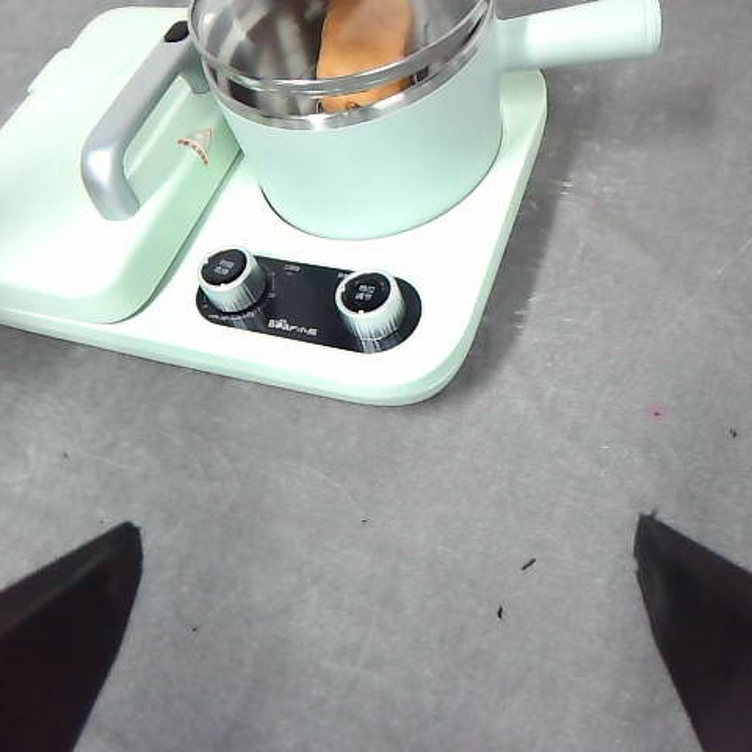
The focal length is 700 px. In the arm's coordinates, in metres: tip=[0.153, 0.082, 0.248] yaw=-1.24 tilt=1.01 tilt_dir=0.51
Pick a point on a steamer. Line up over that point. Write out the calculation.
Steamer: at (375, 149)
Where the gripper would land: (527, 743)
Error right in the image: about -0.034 m
Error up in the image: about 0.245 m
Image right, in the arm's axes = (cos(yaw), sin(yaw)) = (cos(-1.24), sin(-1.24)) = (0.325, -0.946)
Image up, in the arm's axes = (-sin(yaw), cos(yaw)) = (0.946, 0.325)
Move = error right * image right + error up * image up = -0.034 * (0.325, -0.946) + 0.245 * (0.946, 0.325) = (0.221, 0.112) m
Target = tip + move = (0.153, 0.082) + (0.221, 0.112) = (0.374, 0.194) m
Distance to move = sqrt(0.221^2 + 0.112^2) = 0.248 m
Lined up to begin with (within 0.02 m)? 0.248 >= 0.02, so no
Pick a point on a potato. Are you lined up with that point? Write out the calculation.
Potato: at (370, 47)
Where the gripper would land: (527, 743)
Error right in the image: about -0.032 m
Error up in the image: about 0.302 m
Image right, in the arm's axes = (cos(yaw), sin(yaw)) = (cos(-1.24), sin(-1.24)) = (0.325, -0.946)
Image up, in the arm's axes = (-sin(yaw), cos(yaw)) = (0.946, 0.325)
Move = error right * image right + error up * image up = -0.032 * (0.325, -0.946) + 0.302 * (0.946, 0.325) = (0.275, 0.128) m
Target = tip + move = (0.153, 0.082) + (0.275, 0.128) = (0.428, 0.210) m
Distance to move = sqrt(0.275^2 + 0.128^2) = 0.303 m
Lined up (within 0.02 m)? 0.303 >= 0.02, so no
